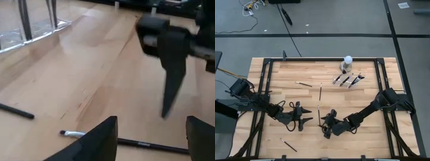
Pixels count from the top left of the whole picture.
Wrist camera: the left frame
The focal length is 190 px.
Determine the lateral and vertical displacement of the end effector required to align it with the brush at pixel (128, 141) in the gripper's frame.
Left: 17 mm, down: 59 mm.

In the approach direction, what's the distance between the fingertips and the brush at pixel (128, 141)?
Roughly 72 mm.

